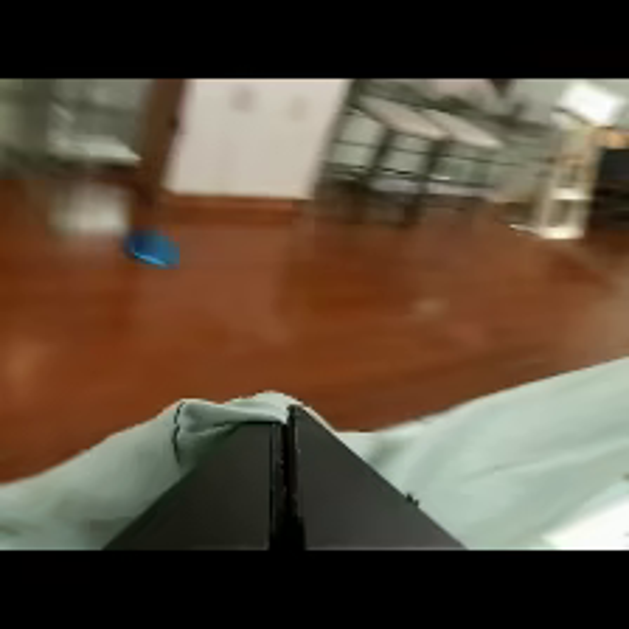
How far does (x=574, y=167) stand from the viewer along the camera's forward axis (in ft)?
9.899

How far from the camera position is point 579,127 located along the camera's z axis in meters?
2.931

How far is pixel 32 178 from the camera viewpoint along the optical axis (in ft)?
6.511

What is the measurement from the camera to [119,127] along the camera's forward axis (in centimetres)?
207.0
